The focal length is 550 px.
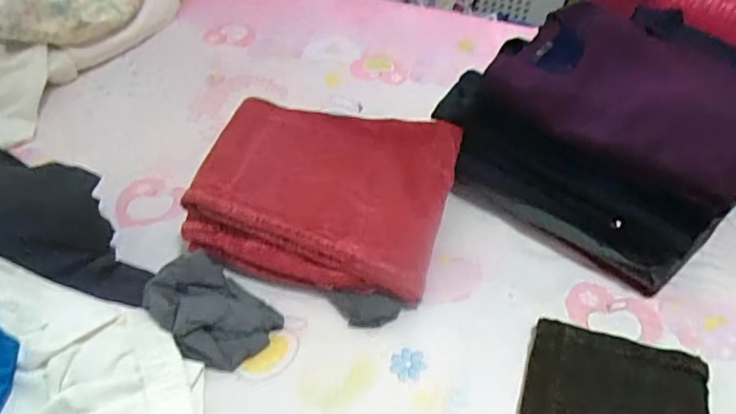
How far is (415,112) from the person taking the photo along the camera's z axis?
1007 millimetres

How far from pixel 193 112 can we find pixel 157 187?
0.603 feet

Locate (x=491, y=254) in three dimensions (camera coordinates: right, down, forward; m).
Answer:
(0.160, 0.062, 0.710)

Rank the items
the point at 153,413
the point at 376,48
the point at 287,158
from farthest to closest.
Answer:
1. the point at 376,48
2. the point at 287,158
3. the point at 153,413

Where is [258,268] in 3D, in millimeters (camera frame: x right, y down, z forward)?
(-130, 73, 649)

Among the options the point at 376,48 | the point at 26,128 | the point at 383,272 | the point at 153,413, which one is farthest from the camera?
the point at 376,48

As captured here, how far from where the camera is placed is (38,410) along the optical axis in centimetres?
51.5

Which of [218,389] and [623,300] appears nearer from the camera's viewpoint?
[218,389]

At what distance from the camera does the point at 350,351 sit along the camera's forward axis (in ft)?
1.994

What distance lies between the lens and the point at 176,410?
1.759ft

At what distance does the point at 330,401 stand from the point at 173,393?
158 mm

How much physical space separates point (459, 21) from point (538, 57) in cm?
47.4

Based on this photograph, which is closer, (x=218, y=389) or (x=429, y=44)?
(x=218, y=389)

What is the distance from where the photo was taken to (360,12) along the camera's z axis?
120.3cm

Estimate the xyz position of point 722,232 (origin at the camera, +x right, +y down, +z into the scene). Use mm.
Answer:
(465, 33, 717)

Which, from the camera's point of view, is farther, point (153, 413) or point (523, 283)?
point (523, 283)

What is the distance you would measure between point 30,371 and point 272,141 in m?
0.365

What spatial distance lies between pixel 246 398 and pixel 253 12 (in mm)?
907

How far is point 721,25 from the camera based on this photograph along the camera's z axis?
1.143 meters

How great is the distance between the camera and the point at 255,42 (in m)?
1.102

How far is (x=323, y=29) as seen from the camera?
1.153 metres

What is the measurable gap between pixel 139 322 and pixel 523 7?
4.335ft

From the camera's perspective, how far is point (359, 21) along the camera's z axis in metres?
1.196
